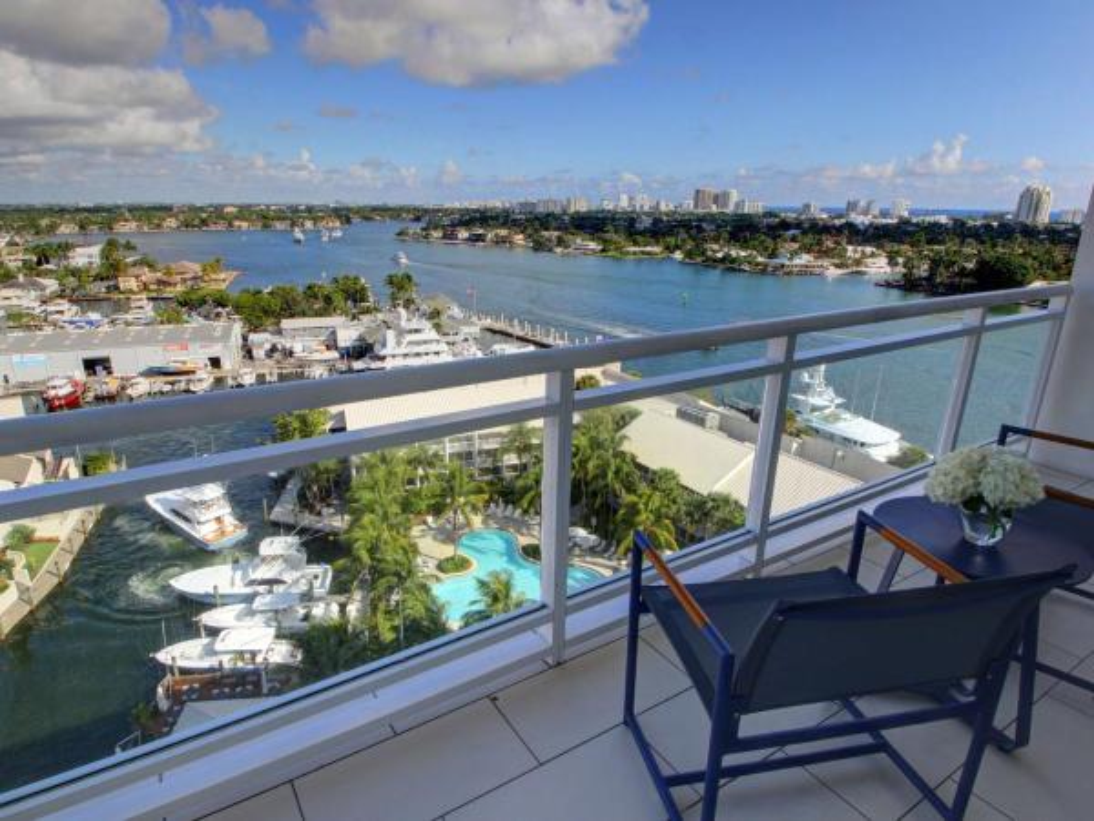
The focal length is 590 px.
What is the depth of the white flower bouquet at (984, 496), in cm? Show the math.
Edges: (940, 459), (1009, 530)
True size ≈ 27.3 cm
Size in the image = √((1009 - 940)² + (530 - 459)²) = 99 px
Distance from the camera = focal length × true size / size in the image = 590 × 27.3 / 99 = 162.7 cm
